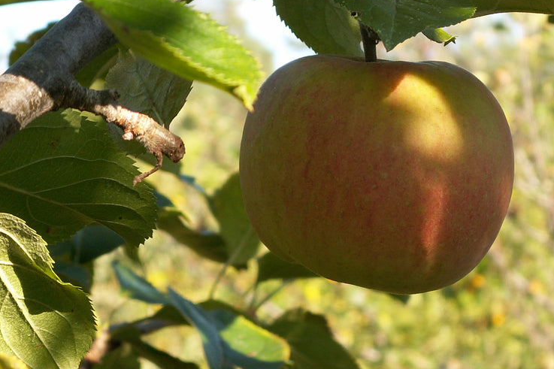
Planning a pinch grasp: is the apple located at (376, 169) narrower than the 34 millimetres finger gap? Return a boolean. false
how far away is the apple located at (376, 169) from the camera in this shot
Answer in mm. 329 millimetres
